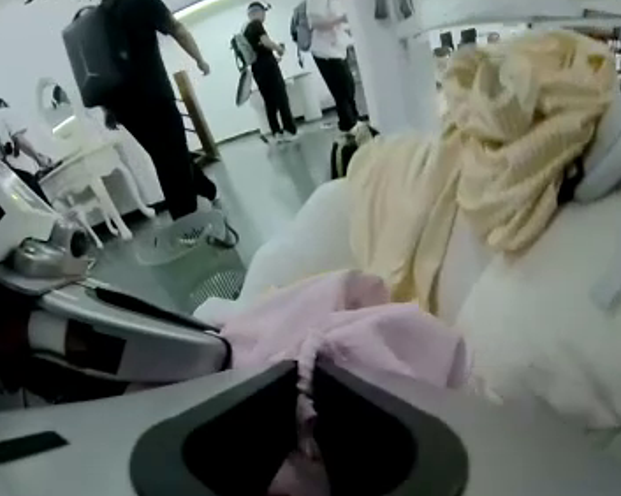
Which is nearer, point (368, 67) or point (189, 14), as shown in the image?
point (368, 67)

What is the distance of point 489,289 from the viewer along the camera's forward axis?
0.26m

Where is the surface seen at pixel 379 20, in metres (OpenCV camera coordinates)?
(0.238, -0.776, 0.719)

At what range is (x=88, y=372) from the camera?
9.9 centimetres

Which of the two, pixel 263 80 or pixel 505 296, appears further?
pixel 263 80

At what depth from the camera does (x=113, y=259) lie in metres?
1.67

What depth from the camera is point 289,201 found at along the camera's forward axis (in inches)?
63.19

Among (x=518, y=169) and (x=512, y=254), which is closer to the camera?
(x=518, y=169)

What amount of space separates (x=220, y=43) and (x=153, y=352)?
16.499 ft

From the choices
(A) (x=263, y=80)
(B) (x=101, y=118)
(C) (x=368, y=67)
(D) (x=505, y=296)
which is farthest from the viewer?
(A) (x=263, y=80)

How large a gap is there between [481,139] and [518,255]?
0.402 feet

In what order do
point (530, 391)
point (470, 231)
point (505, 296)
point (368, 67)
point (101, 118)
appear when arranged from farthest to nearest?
point (101, 118), point (368, 67), point (470, 231), point (505, 296), point (530, 391)

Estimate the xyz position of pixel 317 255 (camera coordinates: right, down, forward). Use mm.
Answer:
(17, 19, 622)

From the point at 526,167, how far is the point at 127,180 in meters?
2.58

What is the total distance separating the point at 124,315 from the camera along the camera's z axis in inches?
4.58

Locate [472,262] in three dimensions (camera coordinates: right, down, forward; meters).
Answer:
(0.202, 0.021, 0.306)

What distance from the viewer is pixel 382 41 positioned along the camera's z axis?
76.4 cm

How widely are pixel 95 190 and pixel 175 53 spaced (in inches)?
137.78

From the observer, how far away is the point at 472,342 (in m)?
0.27

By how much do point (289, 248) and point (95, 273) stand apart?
5.596ft

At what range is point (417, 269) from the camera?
0.40 m

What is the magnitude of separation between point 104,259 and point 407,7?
231.9 cm

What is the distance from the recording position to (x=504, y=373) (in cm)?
20.8
